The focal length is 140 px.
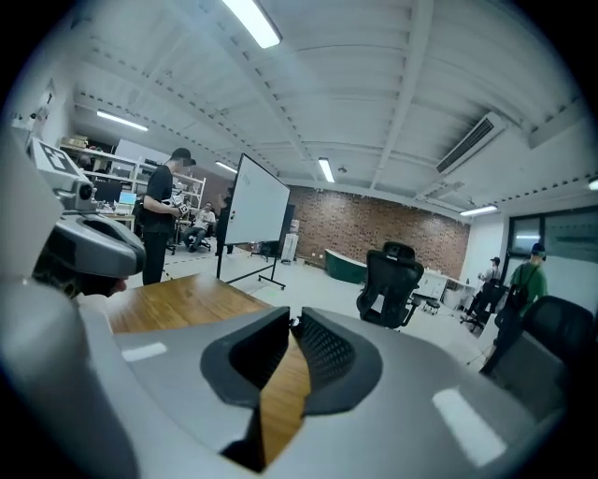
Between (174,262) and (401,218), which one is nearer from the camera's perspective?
(174,262)

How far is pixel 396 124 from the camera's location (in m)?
1.367

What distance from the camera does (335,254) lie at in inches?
154.94

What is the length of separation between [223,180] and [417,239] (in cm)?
689.6

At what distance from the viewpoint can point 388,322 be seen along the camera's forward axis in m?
1.045

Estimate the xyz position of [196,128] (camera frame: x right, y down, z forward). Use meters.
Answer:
(-2.447, -2.626, 2.428)

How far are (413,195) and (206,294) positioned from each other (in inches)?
205.39

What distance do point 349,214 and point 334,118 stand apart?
9.129ft

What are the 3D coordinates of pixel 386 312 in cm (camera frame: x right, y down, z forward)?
(79.5, 67.9, 107.3)

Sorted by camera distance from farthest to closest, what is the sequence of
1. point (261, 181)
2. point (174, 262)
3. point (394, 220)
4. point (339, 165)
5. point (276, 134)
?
point (394, 220), point (339, 165), point (276, 134), point (174, 262), point (261, 181)

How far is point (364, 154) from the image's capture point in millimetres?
2653

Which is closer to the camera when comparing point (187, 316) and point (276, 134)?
point (187, 316)

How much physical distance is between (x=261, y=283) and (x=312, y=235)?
7.947 feet

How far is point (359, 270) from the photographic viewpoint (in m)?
3.623

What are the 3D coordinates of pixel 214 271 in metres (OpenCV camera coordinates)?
(-1.598, 0.638, 2.408)

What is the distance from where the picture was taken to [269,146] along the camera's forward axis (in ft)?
9.979

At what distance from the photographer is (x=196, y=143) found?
10.365 ft

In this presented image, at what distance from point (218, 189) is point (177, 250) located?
111.55 inches

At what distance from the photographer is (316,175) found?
13.076 feet

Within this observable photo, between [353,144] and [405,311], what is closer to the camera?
[405,311]

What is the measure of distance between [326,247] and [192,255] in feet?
12.003

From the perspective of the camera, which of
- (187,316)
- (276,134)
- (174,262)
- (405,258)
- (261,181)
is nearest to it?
(187,316)

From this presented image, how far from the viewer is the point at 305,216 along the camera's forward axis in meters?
4.519
